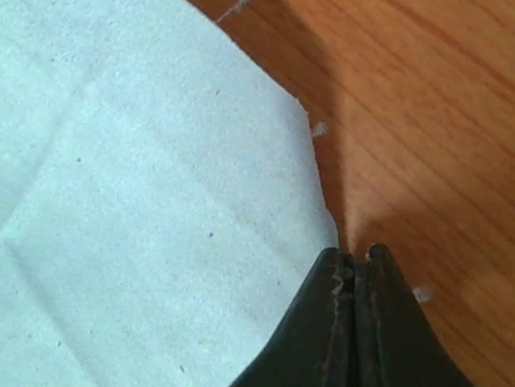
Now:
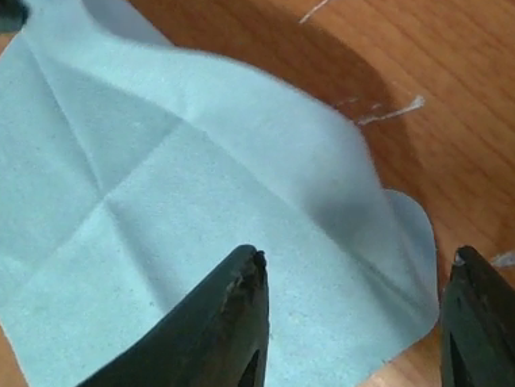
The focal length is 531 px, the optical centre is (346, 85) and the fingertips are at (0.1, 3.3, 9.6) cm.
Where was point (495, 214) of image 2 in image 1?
[403, 248]
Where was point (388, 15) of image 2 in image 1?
[287, 34]
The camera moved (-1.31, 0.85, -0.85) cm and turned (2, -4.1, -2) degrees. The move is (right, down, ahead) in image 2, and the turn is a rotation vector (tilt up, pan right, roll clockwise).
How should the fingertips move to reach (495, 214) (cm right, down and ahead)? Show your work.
Same point in image 1: (403, 248)
Lens distortion: small
Without the rotation = (403, 248) rotated by (-2, 4.1, 2) degrees = (436, 273)
Shift in x = 436 − 495 = -59 px
Pixels from centre = 436 − 346 = 90 px
Depth = (focal length × move right − pixels from centre × move ahead) ÷ shift = (531 × (-1.31) − 90 × (-0.85)) ÷ (-59) = (-695.61 − (-76.5)) ÷ (-59) = -619.11 ÷ (-59) = 10.5 cm
Right of the camera = (x − centre x) × depth ÷ focal length = (495 − 346) × 10.5 ÷ 531 = 2.9 cm
Down from the camera = (y − centre y) × depth ÷ focal length = (214 − 85) × 10.5 ÷ 531 = 2.6 cm
Offset = (right, down, depth) − fingertips = (2.9, 2.6, 10.5) − (0.1, 3.3, 9.6) = (2.8, -0.7, 0.9) cm
Would the fingertips close on that exact spot? maybe
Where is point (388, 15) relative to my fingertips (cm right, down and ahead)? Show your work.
Same point in image 1: (287, 34)
Lens distortion: small
Without the rotation = (287, 34) rotated by (-2, 4.1, 2) degrees = (327, 52)
Shift in x = 327 − 388 = -61 px
Pixels from centre = 327 − 346 = -19 px
Depth = (focal length × move right − pixels from centre × move ahead) ÷ shift = (531 × (-1.31) − (-19) × (-0.85)) ÷ (-61) = (-695.61 − 16.15) ÷ (-61) = -711.76 ÷ (-61) = 11.7 cm
Right of the camera = (x − centre x) × depth ÷ focal length = (388 − 346) × 11.7 ÷ 531 = 0.9 cm
Down from the camera = (y − centre y) × depth ÷ focal length = (15 − 85) × 11.7 ÷ 531 = -1.5 cm
Offset = (right, down, depth) − fingertips = (0.9, -1.5, 11.7) − (0.1, 3.3, 9.6) = (0.8, -4.8, 2.1) cm
Would the fingertips close on that exact spot? no
